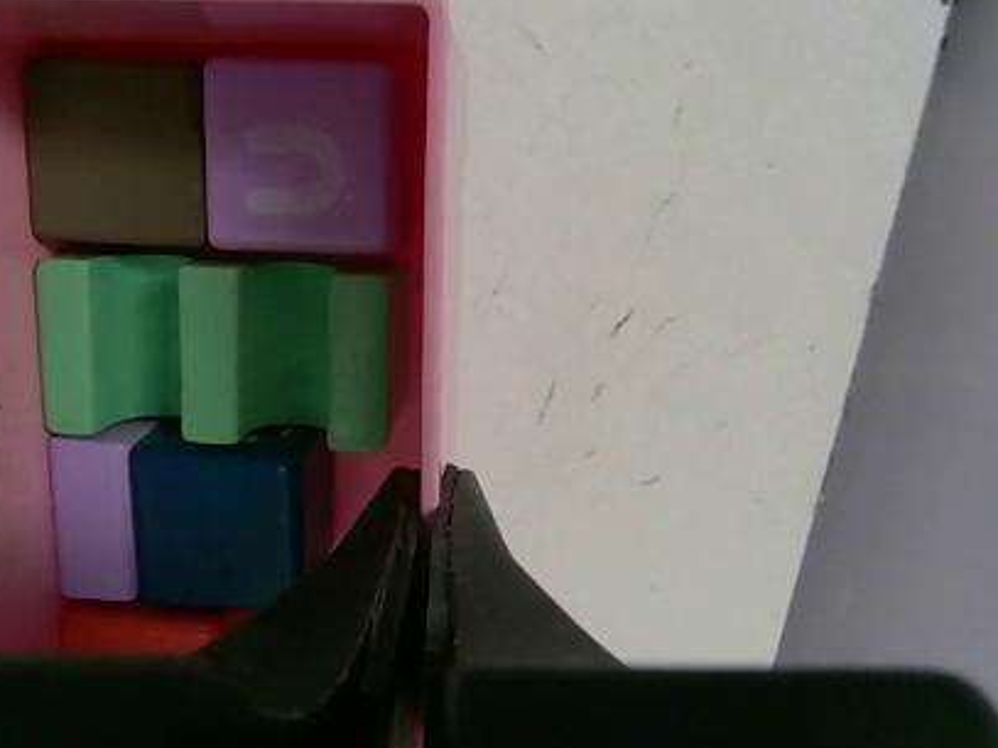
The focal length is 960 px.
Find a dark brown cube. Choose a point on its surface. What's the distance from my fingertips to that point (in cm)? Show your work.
Where the fingertips would meet: pixel (433, 494), depth ≈ 14.9 cm
Dark brown cube: pixel (116, 170), depth ≈ 14.8 cm
Ahead = object depth - fingertip depth = 14.8 - 14.9 = -0.1 cm
Right of the fingertips ≈ -4.9 cm
Down from the fingertips ≈ -5.0 cm
Distance = √(ahead² + right² + down²) = √((-0.1)² + (-4.9)² + (-5.0)²) = 7.0 cm
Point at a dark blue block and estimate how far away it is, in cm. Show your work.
Pixel: (231, 518)
Edge pixels: (136, 516), (329, 516)
Size in pixels = 329 - 136 = 193 px
Actual size ≈ 3.2 cm
Distance = focal length × actual size / size in pixels = 960 × 3.2 / 193 = 15.9 cm
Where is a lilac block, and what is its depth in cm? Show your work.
Pixel: (295, 128)
Edge pixels: (299, 62), (299, 251)
Size in pixels = 251 - 62 = 189 px
Actual size ≈ 2.8 cm
Distance = focal length × actual size / size in pixels = 960 × 2.8 / 189 = 14.2 cm
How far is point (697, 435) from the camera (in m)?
0.366
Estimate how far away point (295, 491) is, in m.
0.158
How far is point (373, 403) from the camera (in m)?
0.156
